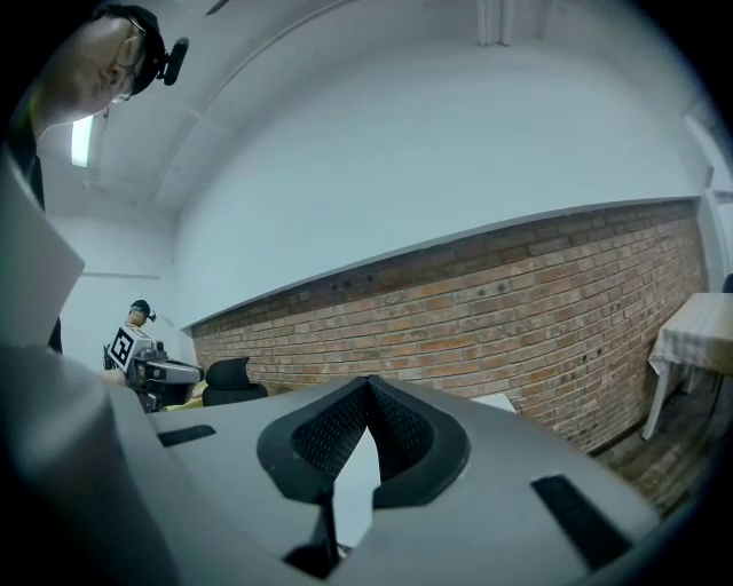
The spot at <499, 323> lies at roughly 59.5 centimeters from the camera.
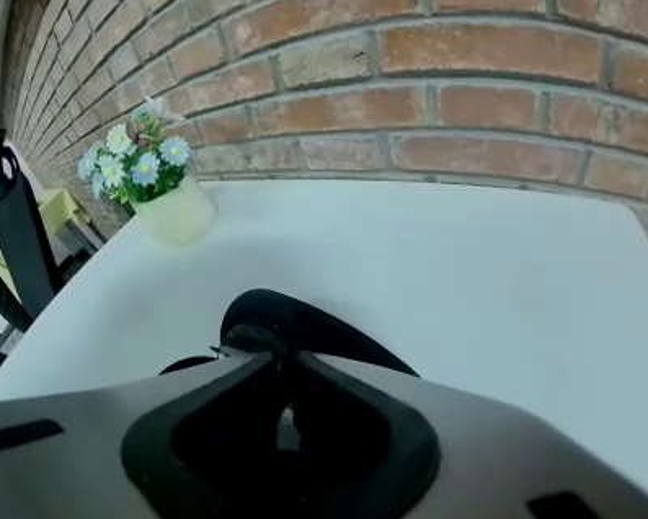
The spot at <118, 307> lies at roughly 25.3 centimeters from the camera.
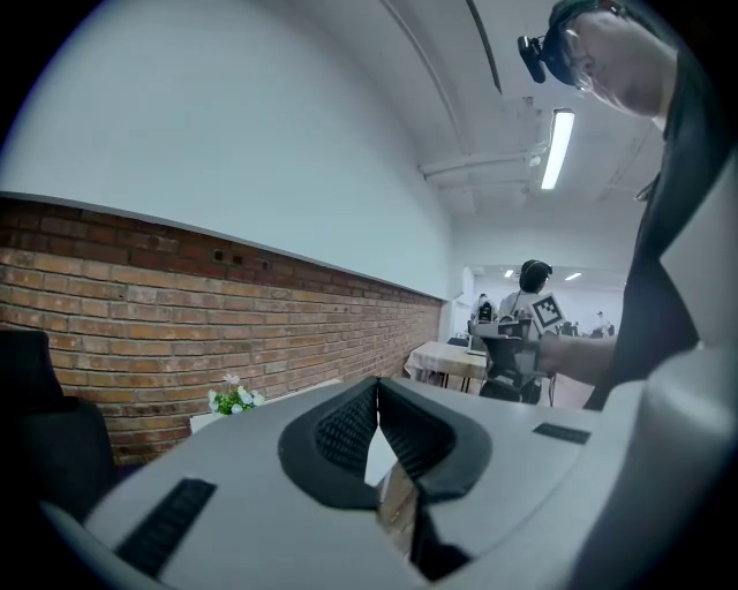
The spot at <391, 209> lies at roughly 124.2 centimeters from the camera.
